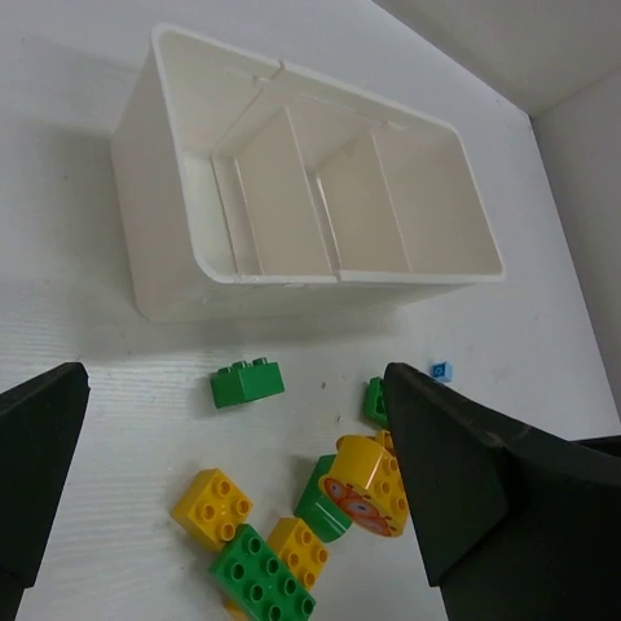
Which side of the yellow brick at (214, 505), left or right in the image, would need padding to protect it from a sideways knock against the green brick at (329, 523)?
Right.

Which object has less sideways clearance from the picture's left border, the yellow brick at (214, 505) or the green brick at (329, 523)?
The yellow brick.

